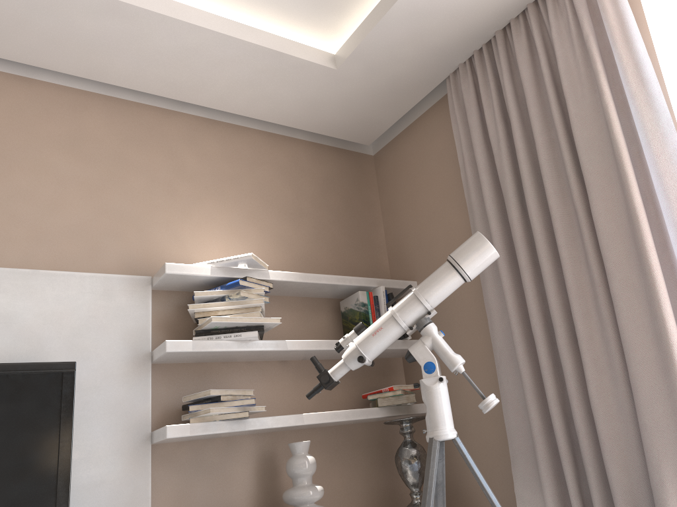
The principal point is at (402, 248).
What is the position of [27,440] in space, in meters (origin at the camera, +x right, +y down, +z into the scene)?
(-1.26, 0.65, 1.96)

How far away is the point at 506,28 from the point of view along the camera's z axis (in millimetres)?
2711

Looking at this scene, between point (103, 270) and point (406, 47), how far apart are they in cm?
168

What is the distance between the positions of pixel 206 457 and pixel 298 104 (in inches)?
69.4

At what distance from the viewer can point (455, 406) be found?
2863mm

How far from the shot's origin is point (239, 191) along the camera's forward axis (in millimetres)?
3004

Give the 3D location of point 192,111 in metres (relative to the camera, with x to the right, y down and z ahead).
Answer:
(-1.08, -0.70, 3.01)

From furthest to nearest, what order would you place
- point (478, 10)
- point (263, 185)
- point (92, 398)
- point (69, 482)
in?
point (263, 185) → point (478, 10) → point (92, 398) → point (69, 482)

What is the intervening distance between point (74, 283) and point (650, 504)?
2.26 metres

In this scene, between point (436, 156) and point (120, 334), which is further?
point (436, 156)

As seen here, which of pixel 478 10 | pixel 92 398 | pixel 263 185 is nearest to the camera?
pixel 92 398

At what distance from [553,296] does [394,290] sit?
1.09 meters

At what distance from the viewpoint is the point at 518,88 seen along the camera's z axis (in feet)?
8.60

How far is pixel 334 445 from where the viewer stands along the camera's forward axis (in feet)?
9.23

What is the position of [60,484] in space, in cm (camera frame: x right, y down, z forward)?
(-116, 80, 197)

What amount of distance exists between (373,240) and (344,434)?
1122mm

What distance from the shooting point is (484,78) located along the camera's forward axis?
2780mm

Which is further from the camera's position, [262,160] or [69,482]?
[262,160]

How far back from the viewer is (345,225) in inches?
131

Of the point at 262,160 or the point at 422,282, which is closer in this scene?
the point at 422,282

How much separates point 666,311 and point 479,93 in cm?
147

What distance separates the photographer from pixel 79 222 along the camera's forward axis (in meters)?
2.48

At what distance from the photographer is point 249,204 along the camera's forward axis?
3011mm
